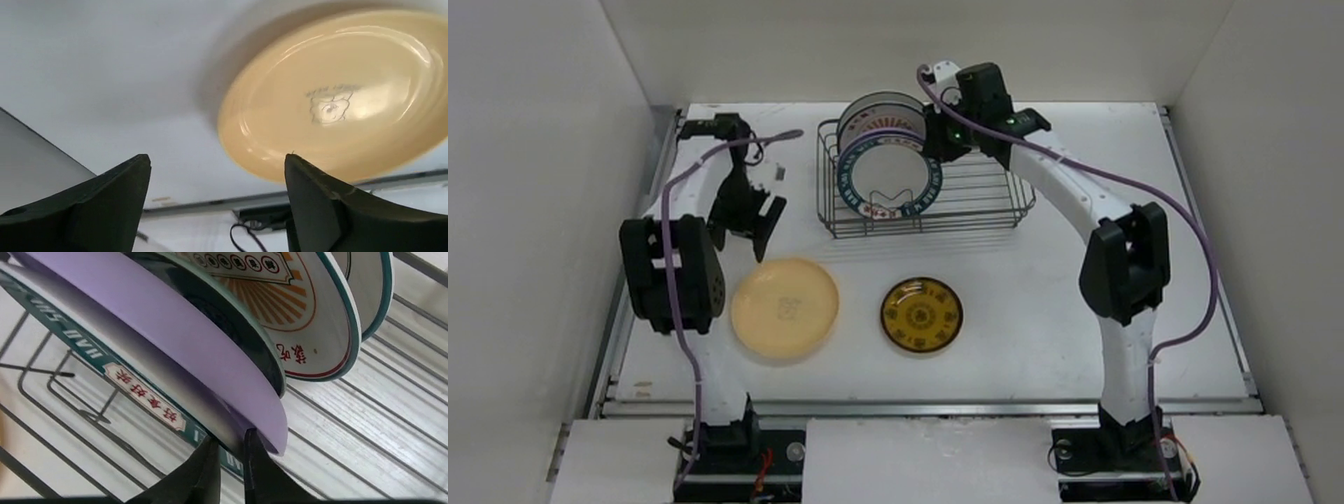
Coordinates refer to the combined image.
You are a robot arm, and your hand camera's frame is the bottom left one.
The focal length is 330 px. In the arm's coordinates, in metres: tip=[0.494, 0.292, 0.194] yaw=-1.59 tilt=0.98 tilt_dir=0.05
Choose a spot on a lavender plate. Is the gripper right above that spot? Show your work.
Lavender plate: at (144, 309)
Going straight down, the gripper lands at: (259, 433)
Error right in the image ≈ -0.032 m
Error up in the image ≈ 0.051 m
Image right, in the arm's axes = (cos(yaw), sin(yaw)) = (cos(-1.59), sin(-1.59)) = (-0.019, -1.000)
Image up, in the arm's axes = (-sin(yaw), cos(yaw)) = (1.000, -0.019)
Move = error right * image right + error up * image up = -0.032 * (-0.019, -1.000) + 0.051 * (1.000, -0.019) = (0.052, 0.031) m
Goal = tip + move = (0.494, 0.292) + (0.052, 0.031) = (0.546, 0.323) m
Length of the move = sqrt(0.052^2 + 0.031^2) = 0.061 m
Lined up (within 0.02 m)? 0.061 >= 0.02, so no
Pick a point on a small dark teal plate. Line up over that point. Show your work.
Small dark teal plate: at (219, 309)
Going straight down, the gripper lands at: (259, 433)
Error right in the image ≈ -0.013 m
Error up in the image ≈ 0.074 m
Image right, in the arm's axes = (cos(yaw), sin(yaw)) = (cos(-1.59), sin(-1.59)) = (-0.019, -1.000)
Image up, in the arm's axes = (-sin(yaw), cos(yaw)) = (1.000, -0.019)
Move = error right * image right + error up * image up = -0.013 * (-0.019, -1.000) + 0.074 * (1.000, -0.019) = (0.074, 0.012) m
Goal = tip + move = (0.494, 0.292) + (0.074, 0.012) = (0.568, 0.304) m
Length of the move = sqrt(0.074^2 + 0.012^2) = 0.075 m
Lined up before the move (within 0.02 m)? 0.075 >= 0.02, so no
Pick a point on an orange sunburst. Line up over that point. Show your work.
Orange sunburst: at (252, 267)
Going straight down, the gripper lands at: (259, 433)
Error right in the image ≈ 0.007 m (measured in the arm's xy plane; from this camera angle, the point appears left of the landing spot)
Error up in the image ≈ 0.097 m
Image right, in the arm's axes = (cos(yaw), sin(yaw)) = (cos(-1.59), sin(-1.59)) = (-0.019, -1.000)
Image up, in the arm's axes = (-sin(yaw), cos(yaw)) = (1.000, -0.019)
Move = error right * image right + error up * image up = 0.007 * (-0.019, -1.000) + 0.097 * (1.000, -0.019) = (0.097, -0.009) m
Goal = tip + move = (0.494, 0.292) + (0.097, -0.009) = (0.591, 0.283) m
Length of the move = sqrt(0.097^2 + (-0.009)^2) = 0.097 m
Lined up before the move (within 0.02 m)? 0.097 >= 0.02, so no
